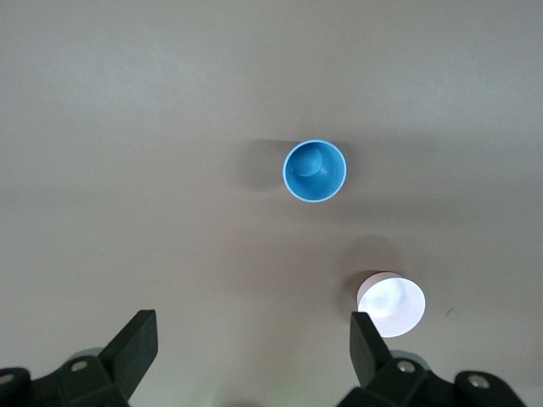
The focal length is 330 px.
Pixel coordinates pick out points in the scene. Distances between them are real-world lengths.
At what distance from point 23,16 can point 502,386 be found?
0.634m

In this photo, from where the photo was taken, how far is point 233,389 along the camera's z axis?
65.0cm

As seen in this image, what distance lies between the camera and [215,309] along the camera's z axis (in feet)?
1.961

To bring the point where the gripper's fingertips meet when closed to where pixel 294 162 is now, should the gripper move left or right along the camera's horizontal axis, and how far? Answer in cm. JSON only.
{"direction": "right", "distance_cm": 4.3}

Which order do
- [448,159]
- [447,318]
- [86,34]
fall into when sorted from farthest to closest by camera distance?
[447,318] > [448,159] > [86,34]

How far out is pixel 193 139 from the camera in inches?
20.20

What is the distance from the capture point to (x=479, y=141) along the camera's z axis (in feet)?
1.765

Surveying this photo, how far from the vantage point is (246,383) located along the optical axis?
2.124 ft

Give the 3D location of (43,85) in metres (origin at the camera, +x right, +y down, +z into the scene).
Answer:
(-0.340, -0.180, 0.480)

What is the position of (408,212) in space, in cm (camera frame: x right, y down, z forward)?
(23.2, 0.9, 56.6)

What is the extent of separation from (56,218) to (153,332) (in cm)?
49.1

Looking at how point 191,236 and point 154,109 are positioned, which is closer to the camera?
point 154,109

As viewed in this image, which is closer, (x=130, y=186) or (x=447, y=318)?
(x=130, y=186)

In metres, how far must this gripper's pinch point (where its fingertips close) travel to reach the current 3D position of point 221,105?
0.407

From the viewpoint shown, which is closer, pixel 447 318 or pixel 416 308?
pixel 416 308

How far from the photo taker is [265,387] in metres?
0.652

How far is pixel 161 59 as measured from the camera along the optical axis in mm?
479

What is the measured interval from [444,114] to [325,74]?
203 millimetres

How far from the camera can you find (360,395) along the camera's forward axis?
3.43 inches

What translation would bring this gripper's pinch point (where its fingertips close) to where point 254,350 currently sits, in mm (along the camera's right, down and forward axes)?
(-26, 212, 463)

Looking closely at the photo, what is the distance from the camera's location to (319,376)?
25.65 inches

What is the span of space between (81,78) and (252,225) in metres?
0.342

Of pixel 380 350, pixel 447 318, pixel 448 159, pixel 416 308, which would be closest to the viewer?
pixel 380 350

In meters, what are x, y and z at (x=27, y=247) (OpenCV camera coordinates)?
(-0.414, 0.067, 0.546)

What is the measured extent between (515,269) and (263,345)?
0.493 meters

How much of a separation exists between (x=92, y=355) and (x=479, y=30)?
2.032 ft

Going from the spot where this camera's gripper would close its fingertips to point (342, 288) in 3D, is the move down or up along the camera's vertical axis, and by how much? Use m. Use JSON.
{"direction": "down", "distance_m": 0.087}
